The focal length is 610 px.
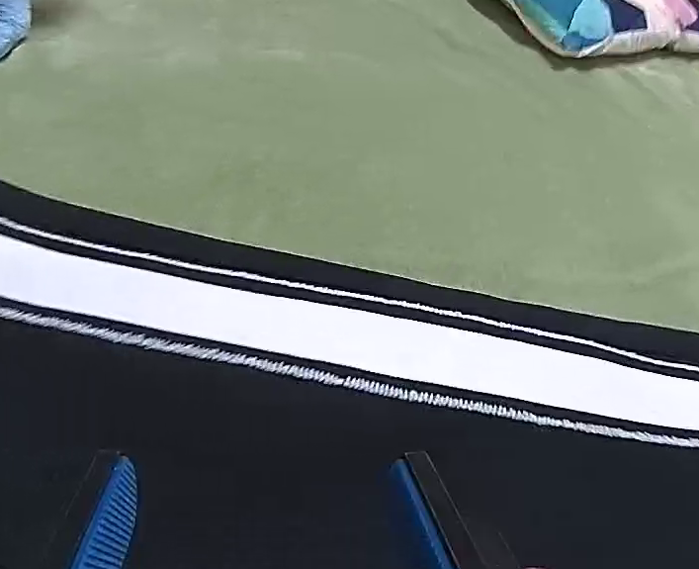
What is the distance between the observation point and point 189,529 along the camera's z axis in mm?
181

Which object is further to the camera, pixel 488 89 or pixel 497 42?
pixel 497 42

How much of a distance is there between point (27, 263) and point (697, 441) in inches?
12.39

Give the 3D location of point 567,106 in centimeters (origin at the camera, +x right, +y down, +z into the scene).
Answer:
(18.7, -15.0, 48.0)

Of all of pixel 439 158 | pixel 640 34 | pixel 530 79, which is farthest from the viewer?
pixel 640 34

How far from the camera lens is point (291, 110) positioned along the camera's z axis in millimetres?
404

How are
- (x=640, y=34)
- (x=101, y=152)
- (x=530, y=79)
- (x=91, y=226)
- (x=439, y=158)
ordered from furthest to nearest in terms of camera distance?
(x=640, y=34) > (x=530, y=79) > (x=439, y=158) > (x=101, y=152) > (x=91, y=226)

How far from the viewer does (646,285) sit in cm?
33.5

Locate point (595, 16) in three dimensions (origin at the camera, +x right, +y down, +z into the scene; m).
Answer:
(0.251, -0.264, 0.530)

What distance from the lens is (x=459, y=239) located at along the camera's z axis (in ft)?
1.09

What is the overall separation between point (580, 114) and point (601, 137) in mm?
32

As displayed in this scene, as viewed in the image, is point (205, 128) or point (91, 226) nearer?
point (91, 226)

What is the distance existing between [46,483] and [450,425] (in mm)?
152

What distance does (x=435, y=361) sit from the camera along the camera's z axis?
0.25 metres

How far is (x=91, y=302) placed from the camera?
23.6 centimetres

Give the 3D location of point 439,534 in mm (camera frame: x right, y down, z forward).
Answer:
(15, 40, 92)

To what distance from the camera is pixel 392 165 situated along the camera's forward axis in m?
0.37

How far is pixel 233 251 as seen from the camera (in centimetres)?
27.4

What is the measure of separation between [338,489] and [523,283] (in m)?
0.17

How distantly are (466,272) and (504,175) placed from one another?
0.345ft

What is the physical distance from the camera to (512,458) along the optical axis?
231 mm

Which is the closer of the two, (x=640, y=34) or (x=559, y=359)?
(x=559, y=359)

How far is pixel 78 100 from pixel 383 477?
333mm
